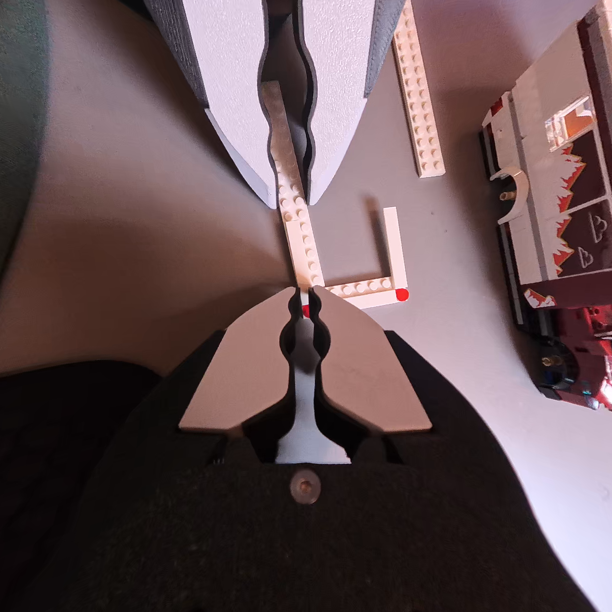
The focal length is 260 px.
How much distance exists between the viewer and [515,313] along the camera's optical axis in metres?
0.163

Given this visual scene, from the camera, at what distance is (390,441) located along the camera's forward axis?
6.1cm

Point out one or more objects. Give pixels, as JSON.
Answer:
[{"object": "red round stud", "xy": [306, 310]}]

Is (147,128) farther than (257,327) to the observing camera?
Yes

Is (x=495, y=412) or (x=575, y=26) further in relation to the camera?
(x=495, y=412)

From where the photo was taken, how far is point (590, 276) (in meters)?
0.122

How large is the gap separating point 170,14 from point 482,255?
190 mm

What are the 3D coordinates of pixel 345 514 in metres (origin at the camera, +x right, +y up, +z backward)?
(0.007, -0.037, -0.046)

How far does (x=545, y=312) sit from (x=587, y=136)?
0.087 meters

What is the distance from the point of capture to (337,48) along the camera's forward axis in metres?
0.099

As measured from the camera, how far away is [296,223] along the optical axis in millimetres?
150

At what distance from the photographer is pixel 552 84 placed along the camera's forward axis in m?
0.126

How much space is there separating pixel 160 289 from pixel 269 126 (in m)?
0.102

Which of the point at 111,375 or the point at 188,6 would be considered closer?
the point at 188,6

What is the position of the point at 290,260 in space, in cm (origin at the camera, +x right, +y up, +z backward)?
(-0.9, 2.7, -15.4)

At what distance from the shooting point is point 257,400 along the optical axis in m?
0.070

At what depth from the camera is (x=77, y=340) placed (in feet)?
0.455

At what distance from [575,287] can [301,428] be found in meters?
0.161
